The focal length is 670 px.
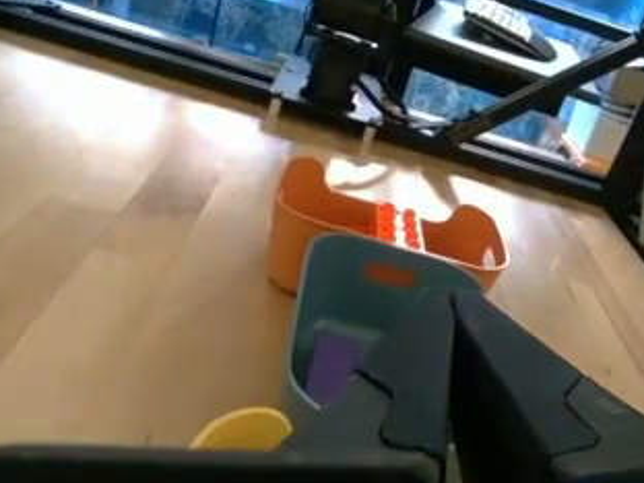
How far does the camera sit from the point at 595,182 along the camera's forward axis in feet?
2.594

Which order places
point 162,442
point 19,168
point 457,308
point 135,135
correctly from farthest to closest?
point 135,135, point 19,168, point 162,442, point 457,308

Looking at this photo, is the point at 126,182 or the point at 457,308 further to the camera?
the point at 126,182

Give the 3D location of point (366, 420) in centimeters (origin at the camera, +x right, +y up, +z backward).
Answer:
(0.4, -1.7, -6.4)

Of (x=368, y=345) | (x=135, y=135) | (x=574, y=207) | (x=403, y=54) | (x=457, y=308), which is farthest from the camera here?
(x=403, y=54)

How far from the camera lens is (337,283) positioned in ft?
1.316

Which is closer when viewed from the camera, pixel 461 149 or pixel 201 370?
pixel 201 370

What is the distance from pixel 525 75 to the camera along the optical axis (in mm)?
1089

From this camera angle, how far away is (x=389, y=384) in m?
0.071

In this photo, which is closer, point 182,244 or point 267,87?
point 182,244

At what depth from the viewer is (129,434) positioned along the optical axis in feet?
1.048

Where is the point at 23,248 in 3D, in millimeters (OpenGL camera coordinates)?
(-176, -3, -414)

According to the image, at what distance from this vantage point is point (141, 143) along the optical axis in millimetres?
584

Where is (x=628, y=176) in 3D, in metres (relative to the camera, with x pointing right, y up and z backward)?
(0.362, 0.076, -0.752)

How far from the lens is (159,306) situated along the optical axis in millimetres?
401

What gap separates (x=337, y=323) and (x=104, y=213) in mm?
182

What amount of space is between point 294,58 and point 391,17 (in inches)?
7.20

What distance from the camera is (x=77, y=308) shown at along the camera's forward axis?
38.3 cm

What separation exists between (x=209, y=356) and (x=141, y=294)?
64mm

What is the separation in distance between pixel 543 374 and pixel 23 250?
1.296 feet

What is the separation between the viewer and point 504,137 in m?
0.839

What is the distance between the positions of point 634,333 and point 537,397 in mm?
513

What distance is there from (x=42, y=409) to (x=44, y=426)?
1.1 centimetres
